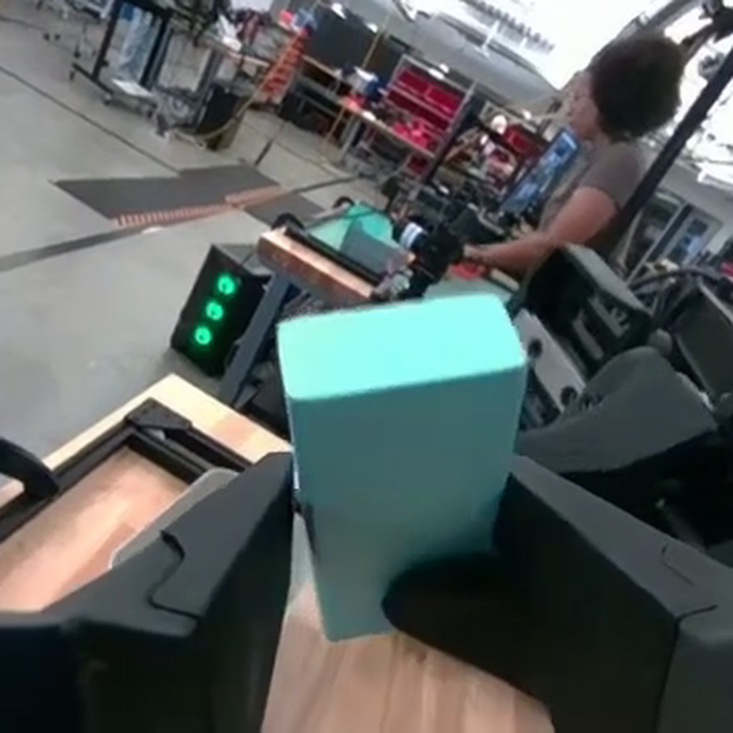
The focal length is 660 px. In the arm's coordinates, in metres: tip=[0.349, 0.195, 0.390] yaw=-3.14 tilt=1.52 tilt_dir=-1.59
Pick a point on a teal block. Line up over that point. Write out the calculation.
Teal block: pixel (400, 426)
Where the gripper would land: (343, 588)
Error right in the picture ≈ -0.011 m (measured in the arm's xy plane; from this camera angle, the point appears right of the landing spot)
Error up in the picture ≈ -0.017 m (measured in the arm's xy plane; from this camera angle, the point appears above the landing spot)
Picture right, in the arm's axes = (cos(yaw), sin(yaw)) = (cos(-3.14), sin(-3.14)) = (-1.000, -0.002)
Picture up, in the arm's axes = (-sin(yaw), cos(yaw)) = (0.002, -1.000)
Move = error right × picture right + error up × picture up = -0.011 × (-1.000, -0.002) + (-0.017) × (0.002, -1.000) = (0.011, 0.017) m
Goal = tip + move = (0.349, 0.195) + (0.011, 0.017) = (0.360, 0.212) m
Distance to move = √(0.011² + 0.017²) = 0.02025 m
Lined up to begin with (within 0.02 m)? 0.02025 ≥ 0.02, so no
